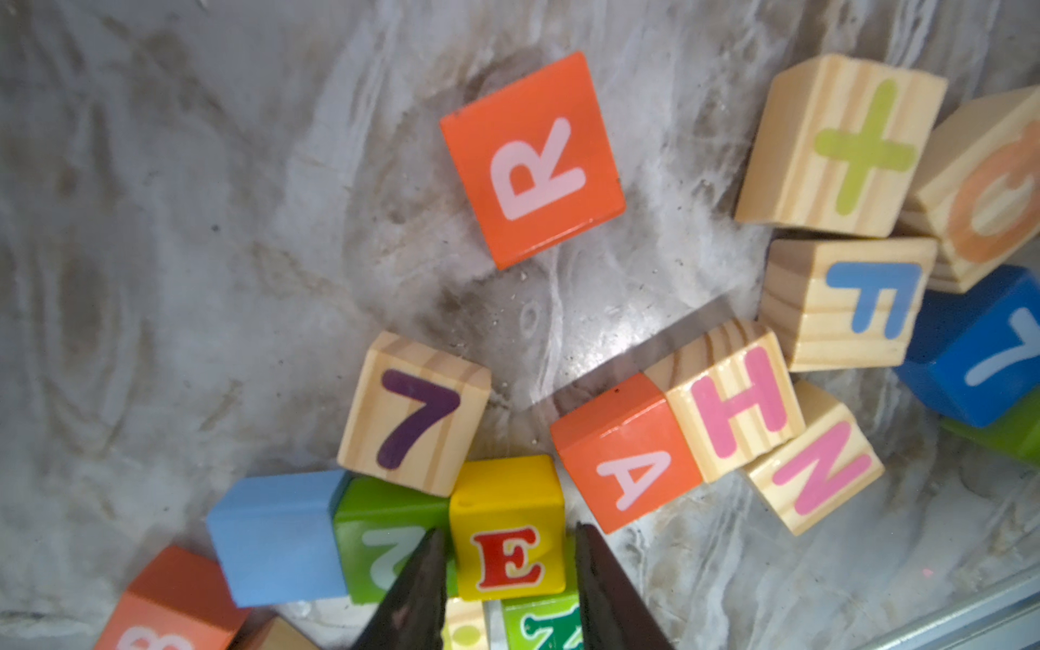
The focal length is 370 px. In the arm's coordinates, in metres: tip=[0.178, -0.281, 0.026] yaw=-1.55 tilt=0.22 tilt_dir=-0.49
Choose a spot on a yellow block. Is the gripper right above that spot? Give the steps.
Yellow block: pixel (507, 497)
Where the gripper would land: (514, 544)
Error right in the picture ≈ -0.002 m
Error up in the picture ≈ 0.013 m
Picture right, in the arm's axes = (cos(yaw), sin(yaw)) = (cos(-1.55), sin(-1.55)) = (0.021, -1.000)
Picture up, in the arm's axes = (-sin(yaw), cos(yaw)) = (1.000, 0.021)
Move = error right × picture right + error up × picture up = -0.002 × (0.021, -1.000) + 0.013 × (1.000, 0.021) = (0.013, 0.002) m
New position = tip + move = (0.178, -0.281) + (0.013, 0.002) = (0.191, -0.279) m
Length of the move = √(0.013² + 0.002²) = 0.013 m
Lined up (within 0.02 m)? 0.013 < 0.02, so yes
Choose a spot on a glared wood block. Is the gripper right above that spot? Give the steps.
Glared wood block: pixel (420, 396)
Where the gripper would land: (514, 544)
Error right in the picture ≈ -0.021 m
Error up in the picture ≈ 0.038 m
Picture right, in the arm's axes = (cos(yaw), sin(yaw)) = (cos(-1.55), sin(-1.55)) = (0.021, -1.000)
Picture up, in the arm's axes = (-sin(yaw), cos(yaw)) = (1.000, 0.021)
Move = error right × picture right + error up × picture up = -0.021 × (0.021, -1.000) + 0.038 × (1.000, 0.021) = (0.038, 0.022) m
New position = tip + move = (0.178, -0.281) + (0.038, 0.022) = (0.216, -0.259) m
Length of the move = √(0.038² + 0.022²) = 0.044 m
Lined up (within 0.02 m)? 0.044 ≥ 0.02, so no
